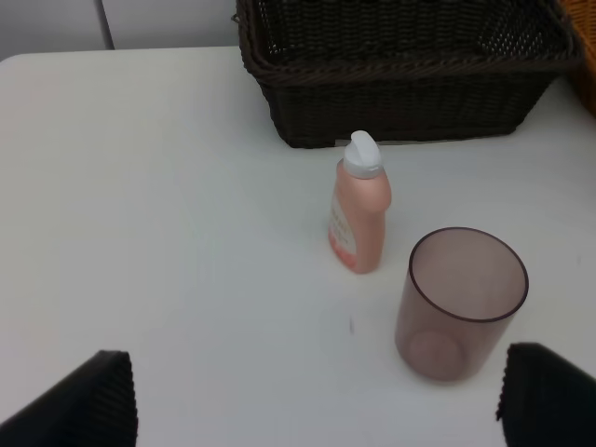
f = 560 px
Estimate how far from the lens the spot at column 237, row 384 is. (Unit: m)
0.40 m, roughly.
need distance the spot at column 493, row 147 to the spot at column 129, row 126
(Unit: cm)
Just about 37 cm.
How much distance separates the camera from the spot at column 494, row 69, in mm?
About 475 mm.
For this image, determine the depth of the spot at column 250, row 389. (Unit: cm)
Around 40 cm.
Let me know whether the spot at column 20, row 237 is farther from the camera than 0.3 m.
Yes.
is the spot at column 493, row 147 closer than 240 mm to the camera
No.
